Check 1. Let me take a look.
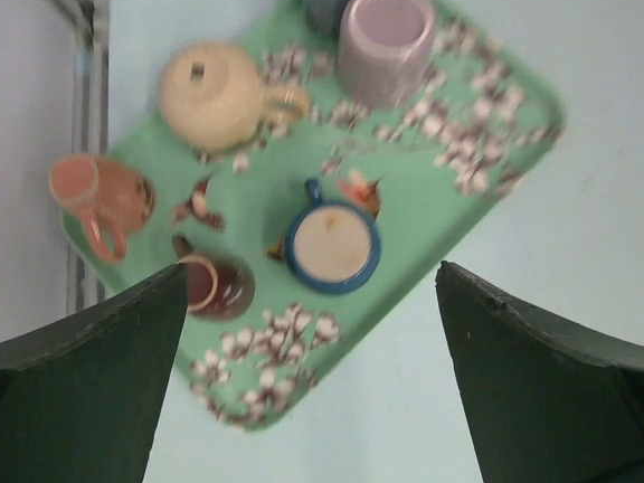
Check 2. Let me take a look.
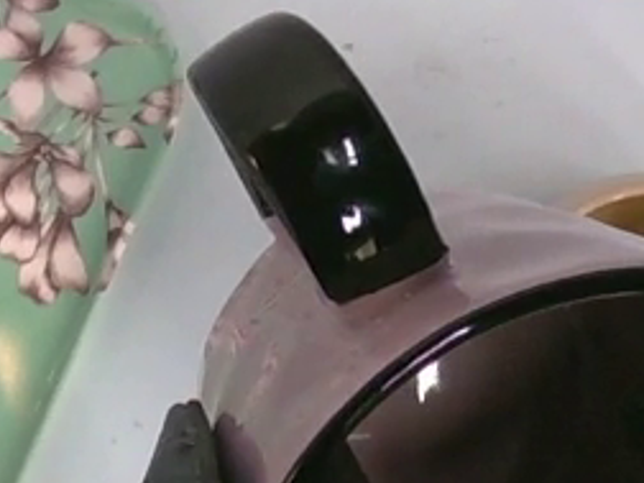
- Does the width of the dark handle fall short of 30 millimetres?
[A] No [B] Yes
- [B]
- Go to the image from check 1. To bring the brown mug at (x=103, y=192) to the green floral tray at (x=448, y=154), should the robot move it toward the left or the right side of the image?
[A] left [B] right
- [B]
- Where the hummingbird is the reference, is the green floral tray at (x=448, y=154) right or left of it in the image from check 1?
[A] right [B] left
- [A]
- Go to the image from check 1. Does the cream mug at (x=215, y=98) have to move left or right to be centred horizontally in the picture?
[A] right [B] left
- [A]
